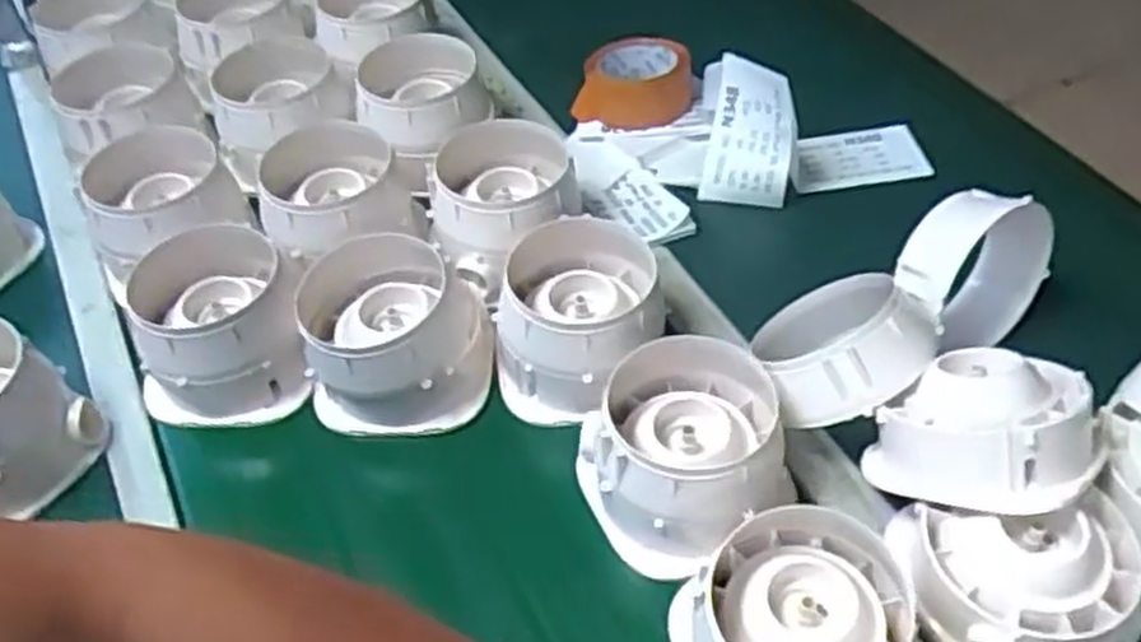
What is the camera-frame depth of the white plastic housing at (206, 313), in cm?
78.3
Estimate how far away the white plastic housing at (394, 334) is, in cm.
77.6
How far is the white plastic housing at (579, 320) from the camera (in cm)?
79.6
